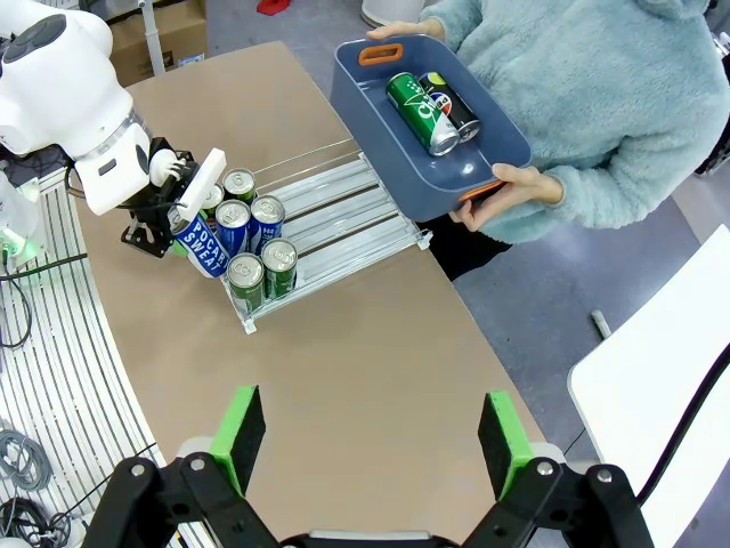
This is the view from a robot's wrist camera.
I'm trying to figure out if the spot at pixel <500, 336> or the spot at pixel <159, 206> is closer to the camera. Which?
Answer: spot at pixel <159, 206>
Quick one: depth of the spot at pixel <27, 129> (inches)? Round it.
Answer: 10
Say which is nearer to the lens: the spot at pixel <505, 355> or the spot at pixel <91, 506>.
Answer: spot at pixel <91, 506>
